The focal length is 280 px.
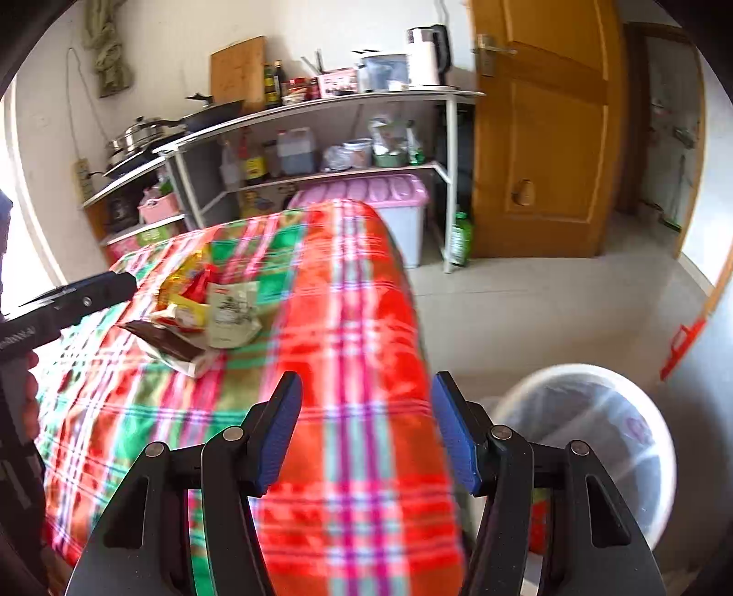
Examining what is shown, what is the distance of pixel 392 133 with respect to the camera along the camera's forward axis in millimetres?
1006

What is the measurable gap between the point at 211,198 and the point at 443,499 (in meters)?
1.332

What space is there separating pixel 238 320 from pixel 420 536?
9.46 inches

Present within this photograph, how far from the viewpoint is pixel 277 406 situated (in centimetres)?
9.1

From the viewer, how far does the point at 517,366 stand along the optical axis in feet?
2.584

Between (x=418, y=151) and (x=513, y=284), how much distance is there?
0.696 metres

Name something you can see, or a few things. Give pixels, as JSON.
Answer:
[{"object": "lined bin", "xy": [591, 440]}]

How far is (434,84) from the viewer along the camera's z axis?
2.094 ft

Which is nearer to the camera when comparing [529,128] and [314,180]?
[529,128]

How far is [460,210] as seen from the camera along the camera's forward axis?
113.3 cm

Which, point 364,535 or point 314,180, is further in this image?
point 314,180

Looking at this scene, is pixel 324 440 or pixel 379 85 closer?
pixel 324 440

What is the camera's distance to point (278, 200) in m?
1.276

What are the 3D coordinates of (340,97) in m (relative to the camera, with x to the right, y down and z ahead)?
(-0.074, -0.647, 0.687)

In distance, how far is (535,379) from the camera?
0.768 ft

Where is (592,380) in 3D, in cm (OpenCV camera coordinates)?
(24.8, 7.8, 22.5)

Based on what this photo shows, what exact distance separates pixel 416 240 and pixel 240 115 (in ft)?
2.994

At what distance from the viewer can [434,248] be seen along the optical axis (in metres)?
1.291
